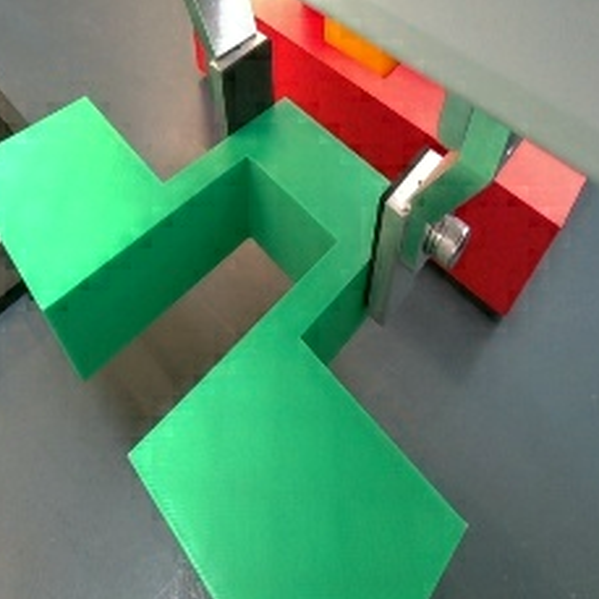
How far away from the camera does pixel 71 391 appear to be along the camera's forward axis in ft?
0.58

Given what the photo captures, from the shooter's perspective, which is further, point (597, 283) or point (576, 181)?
point (597, 283)

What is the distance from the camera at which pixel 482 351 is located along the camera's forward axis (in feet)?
0.66

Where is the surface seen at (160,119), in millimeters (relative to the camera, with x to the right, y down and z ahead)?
(-90, -88, 263)

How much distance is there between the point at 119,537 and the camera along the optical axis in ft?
0.50

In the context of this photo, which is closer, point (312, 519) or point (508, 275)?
point (312, 519)

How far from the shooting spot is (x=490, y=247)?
190 mm

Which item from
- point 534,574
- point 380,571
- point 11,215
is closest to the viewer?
point 380,571

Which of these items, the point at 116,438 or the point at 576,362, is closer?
the point at 116,438

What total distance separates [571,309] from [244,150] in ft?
0.59

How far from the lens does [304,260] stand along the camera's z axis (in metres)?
0.15

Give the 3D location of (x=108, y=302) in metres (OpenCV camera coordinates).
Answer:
(-0.063, 0.001, 0.132)

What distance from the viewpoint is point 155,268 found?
14.1 cm

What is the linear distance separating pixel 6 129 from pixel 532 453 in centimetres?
26.3

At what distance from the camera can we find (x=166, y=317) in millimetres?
197

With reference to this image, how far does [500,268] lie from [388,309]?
8.6cm

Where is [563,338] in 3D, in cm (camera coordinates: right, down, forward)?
(13.3, 1.5, 20.7)

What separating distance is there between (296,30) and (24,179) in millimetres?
145

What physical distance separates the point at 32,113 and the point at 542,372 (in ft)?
1.04

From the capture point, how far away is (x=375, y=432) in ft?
0.33

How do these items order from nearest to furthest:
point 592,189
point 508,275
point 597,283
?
point 508,275 → point 597,283 → point 592,189

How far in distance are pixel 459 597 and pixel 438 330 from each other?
0.294ft

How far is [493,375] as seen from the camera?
0.20m
